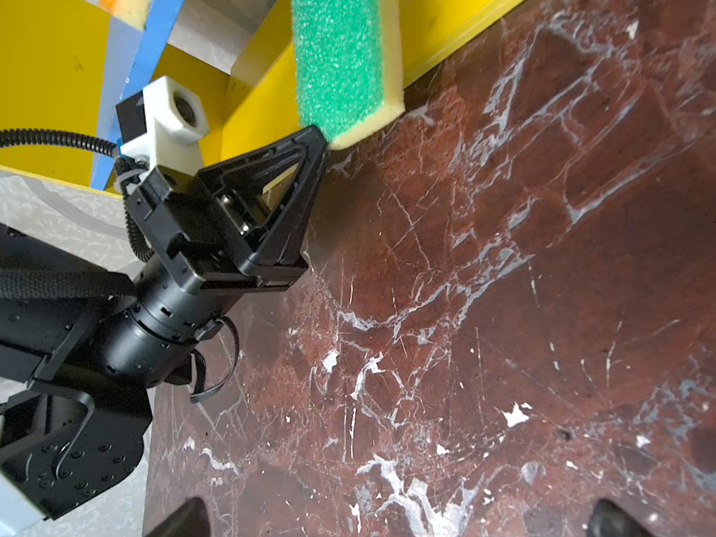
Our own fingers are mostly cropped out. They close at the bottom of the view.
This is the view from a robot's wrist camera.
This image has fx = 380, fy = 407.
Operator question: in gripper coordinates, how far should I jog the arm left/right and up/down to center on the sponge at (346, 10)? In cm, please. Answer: The gripper should go 3 centimeters to the left and 13 centimeters up.
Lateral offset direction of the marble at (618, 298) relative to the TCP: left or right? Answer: I'd say right.
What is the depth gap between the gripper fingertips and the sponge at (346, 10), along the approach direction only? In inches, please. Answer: Looks like 7 inches.
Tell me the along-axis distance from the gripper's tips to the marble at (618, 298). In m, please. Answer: That'd be 0.08 meters.
